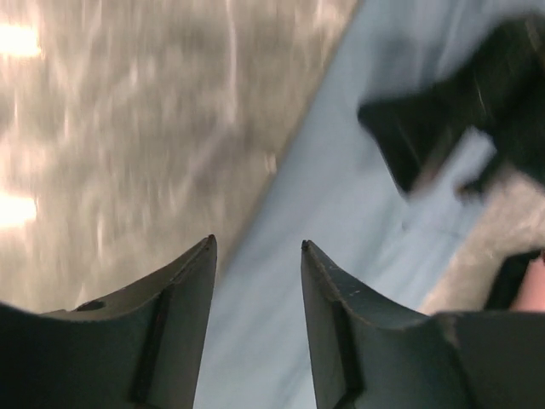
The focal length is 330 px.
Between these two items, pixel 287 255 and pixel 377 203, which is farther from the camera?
pixel 377 203

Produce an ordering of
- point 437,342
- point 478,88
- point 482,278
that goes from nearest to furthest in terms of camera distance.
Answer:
1. point 437,342
2. point 478,88
3. point 482,278

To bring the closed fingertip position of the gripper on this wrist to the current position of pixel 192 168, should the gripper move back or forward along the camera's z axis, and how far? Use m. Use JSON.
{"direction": "forward", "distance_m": 0.051}

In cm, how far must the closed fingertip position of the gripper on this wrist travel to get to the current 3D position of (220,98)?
9.4

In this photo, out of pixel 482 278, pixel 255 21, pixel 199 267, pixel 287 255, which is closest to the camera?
pixel 199 267

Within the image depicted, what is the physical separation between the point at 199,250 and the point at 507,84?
5.42 inches

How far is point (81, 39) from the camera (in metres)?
0.152

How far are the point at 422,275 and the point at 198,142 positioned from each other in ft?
0.960

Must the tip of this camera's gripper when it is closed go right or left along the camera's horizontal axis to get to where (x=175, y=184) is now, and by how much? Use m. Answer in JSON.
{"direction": "left", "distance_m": 0.051}

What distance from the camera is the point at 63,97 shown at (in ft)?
0.517

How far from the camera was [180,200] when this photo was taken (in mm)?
204

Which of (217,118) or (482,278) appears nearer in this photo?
(217,118)

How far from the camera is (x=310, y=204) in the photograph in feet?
0.830

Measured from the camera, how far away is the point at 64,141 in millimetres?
164

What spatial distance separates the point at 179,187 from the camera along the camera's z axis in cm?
20.0

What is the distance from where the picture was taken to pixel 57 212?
175mm

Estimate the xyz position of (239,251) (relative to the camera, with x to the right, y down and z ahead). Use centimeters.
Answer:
(-2.3, 3.2, 23.9)

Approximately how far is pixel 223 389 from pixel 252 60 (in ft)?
0.854

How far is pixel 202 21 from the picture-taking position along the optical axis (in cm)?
17.3

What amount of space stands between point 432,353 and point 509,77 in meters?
0.137

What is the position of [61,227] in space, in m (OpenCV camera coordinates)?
(-0.113, 0.011, 0.178)

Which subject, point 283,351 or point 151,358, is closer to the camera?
point 151,358

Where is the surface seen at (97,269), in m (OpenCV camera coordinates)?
(-0.103, 0.037, 0.196)

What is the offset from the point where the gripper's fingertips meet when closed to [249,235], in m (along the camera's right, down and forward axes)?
(-0.009, 0.003, 0.088)

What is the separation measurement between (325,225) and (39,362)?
237 millimetres

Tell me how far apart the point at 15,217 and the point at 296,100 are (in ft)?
0.559

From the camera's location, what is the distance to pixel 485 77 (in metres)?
0.136
